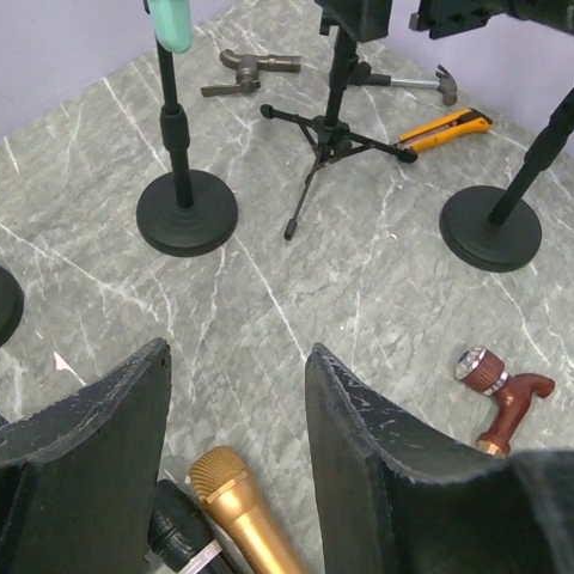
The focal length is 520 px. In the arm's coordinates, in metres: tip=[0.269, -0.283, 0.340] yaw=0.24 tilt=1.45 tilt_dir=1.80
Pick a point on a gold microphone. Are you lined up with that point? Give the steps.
Gold microphone: pixel (227, 489)
Where the gripper would land if lowered vertically: (235, 511)
Offset right in the picture: about -0.007 m
Offset up in the picture: about 0.015 m
Picture right, in the arm's axes = (cos(yaw), sin(yaw)) = (cos(0.24), sin(0.24)) = (0.971, 0.238)
Picture up, in the arm's axes = (-sin(yaw), cos(yaw)) = (-0.238, 0.971)
Move = offset right * picture right + offset up * picture up = -0.007 * (0.971, 0.238) + 0.015 * (-0.238, 0.971) = (-0.010, 0.013) m
Goal = tip + move = (0.269, -0.283) + (-0.010, 0.013) = (0.259, -0.270) m
Distance to move = sqrt((-0.010)^2 + 0.013^2) = 0.016 m
Lined up (within 0.02 m)? 0.016 < 0.02, so yes
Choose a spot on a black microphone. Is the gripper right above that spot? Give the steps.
Black microphone: pixel (181, 535)
Where the gripper would land if lowered vertically: (235, 511)
Offset right in the picture: about -0.039 m
Offset up in the picture: about -0.017 m
Picture right, in the arm's axes = (cos(yaw), sin(yaw)) = (cos(0.24), sin(0.24)) = (0.971, 0.238)
Picture up, in the arm's axes = (-sin(yaw), cos(yaw)) = (-0.238, 0.971)
Move = offset right * picture right + offset up * picture up = -0.039 * (0.971, 0.238) + (-0.017) * (-0.238, 0.971) = (-0.034, -0.026) m
Goal = tip + move = (0.269, -0.283) + (-0.034, -0.026) = (0.235, -0.309) m
Distance to move = sqrt((-0.034)^2 + (-0.026)^2) = 0.043 m
Lined up (within 0.02 m)? 0.043 >= 0.02, so no
